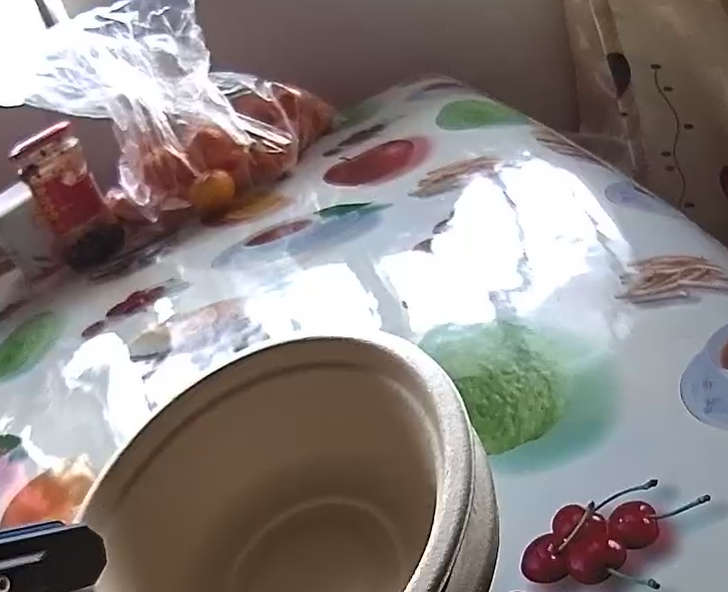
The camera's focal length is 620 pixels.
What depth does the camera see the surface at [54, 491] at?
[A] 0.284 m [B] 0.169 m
[A]
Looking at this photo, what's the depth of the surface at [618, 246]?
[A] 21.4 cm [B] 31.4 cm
[B]
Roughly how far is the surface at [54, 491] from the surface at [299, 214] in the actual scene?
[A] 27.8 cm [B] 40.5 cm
[A]
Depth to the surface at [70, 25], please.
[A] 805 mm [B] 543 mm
[B]
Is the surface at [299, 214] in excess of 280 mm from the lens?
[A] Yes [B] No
[A]
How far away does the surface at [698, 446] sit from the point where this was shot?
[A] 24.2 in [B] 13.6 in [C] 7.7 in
[C]
